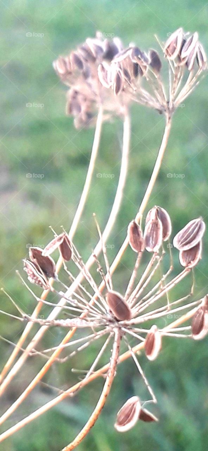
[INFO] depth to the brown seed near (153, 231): 91 millimeters.
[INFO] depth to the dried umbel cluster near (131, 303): 89 millimeters.
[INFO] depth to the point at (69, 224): 103 millimeters.
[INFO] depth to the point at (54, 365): 101 millimeters.
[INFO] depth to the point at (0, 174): 103 millimeters.
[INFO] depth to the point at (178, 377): 103 millimeters.
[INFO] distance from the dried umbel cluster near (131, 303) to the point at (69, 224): 20 millimeters.
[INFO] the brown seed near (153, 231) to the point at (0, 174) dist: 27 millimeters.
